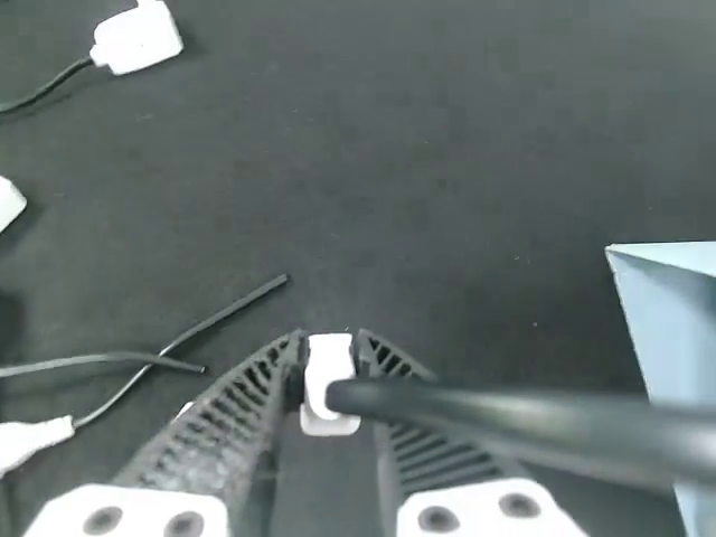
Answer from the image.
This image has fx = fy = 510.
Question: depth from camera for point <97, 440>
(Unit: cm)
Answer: 24.1 centimetres

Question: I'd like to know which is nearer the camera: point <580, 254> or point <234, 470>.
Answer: Point <234, 470>

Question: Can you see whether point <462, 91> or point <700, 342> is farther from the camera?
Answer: Point <462, 91>

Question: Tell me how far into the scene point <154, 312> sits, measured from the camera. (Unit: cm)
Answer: 26.8 centimetres

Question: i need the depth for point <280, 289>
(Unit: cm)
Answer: 27.0 centimetres

